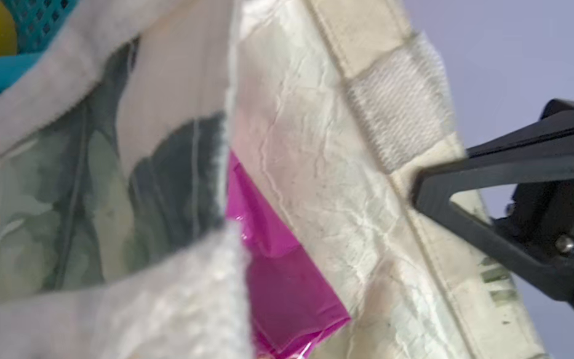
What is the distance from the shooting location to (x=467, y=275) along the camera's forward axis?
7.50 inches

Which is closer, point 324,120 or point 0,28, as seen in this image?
point 324,120

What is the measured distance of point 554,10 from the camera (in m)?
0.609

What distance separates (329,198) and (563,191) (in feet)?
0.308

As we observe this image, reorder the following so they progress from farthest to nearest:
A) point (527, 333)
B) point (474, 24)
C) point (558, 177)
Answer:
point (474, 24) > point (527, 333) > point (558, 177)

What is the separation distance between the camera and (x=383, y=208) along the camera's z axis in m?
0.188

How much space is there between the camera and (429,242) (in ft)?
0.620

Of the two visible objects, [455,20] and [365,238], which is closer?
[365,238]

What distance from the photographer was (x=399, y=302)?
19.8cm

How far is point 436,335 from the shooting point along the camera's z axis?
197 millimetres

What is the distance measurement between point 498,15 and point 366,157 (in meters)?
0.569

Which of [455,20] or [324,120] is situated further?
[455,20]

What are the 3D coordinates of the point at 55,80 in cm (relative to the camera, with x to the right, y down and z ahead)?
(-5.5, -2.1, 9.8)

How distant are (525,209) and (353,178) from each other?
0.265ft

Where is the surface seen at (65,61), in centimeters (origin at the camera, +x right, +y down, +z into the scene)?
(-5.1, -2.5, 9.6)

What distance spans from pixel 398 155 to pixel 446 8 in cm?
58.8

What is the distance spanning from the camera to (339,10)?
6.72 inches

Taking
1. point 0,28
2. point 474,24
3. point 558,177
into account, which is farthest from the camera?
point 474,24

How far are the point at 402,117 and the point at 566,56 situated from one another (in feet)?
1.801

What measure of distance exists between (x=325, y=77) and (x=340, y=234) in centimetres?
6.6

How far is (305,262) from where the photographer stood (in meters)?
0.167

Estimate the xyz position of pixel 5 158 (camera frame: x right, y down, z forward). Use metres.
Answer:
(-0.075, -0.005, 0.107)

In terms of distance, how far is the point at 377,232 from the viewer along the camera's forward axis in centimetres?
19.3
